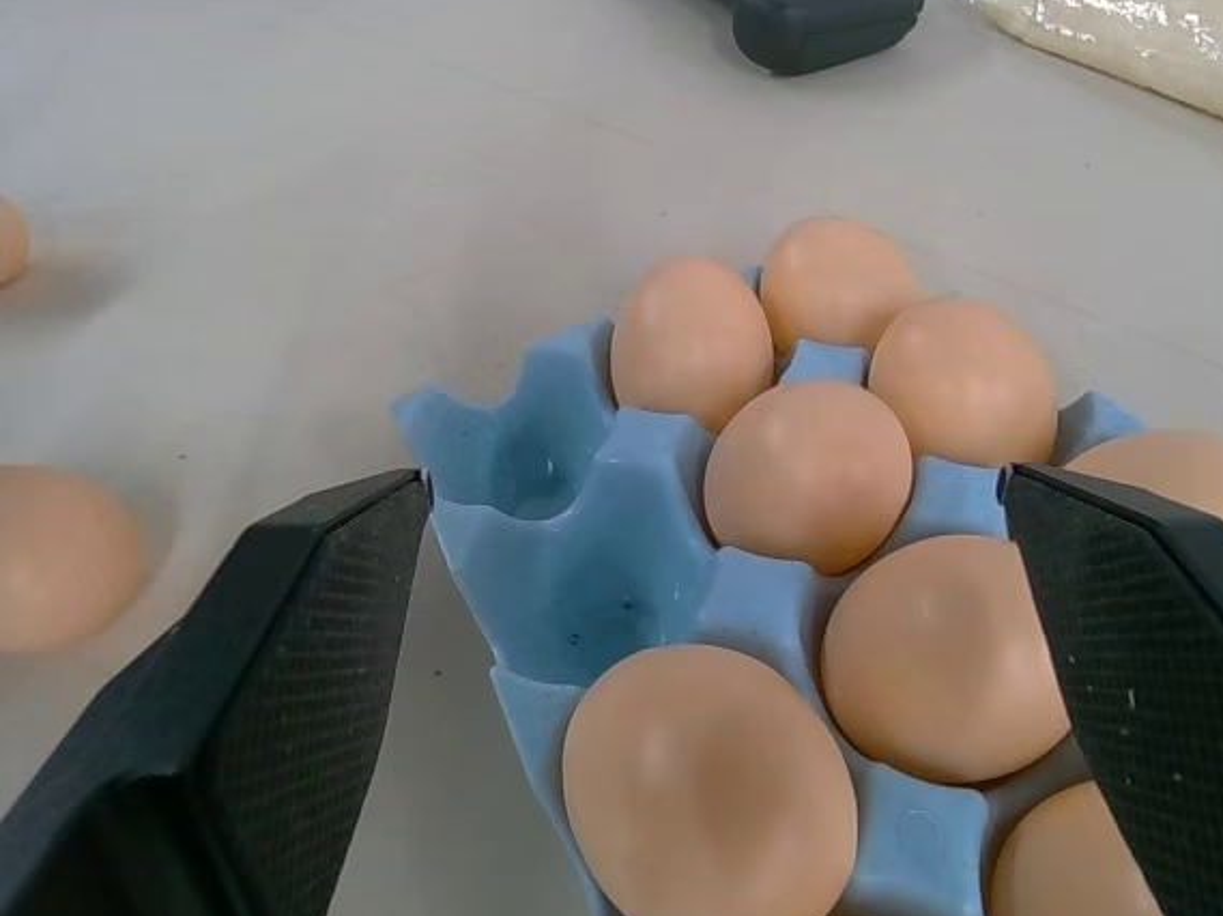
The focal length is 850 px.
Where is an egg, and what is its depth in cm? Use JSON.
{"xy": [710, 794], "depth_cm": 11.8}
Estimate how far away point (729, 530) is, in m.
0.17
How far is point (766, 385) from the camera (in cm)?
20.5
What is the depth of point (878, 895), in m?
0.12
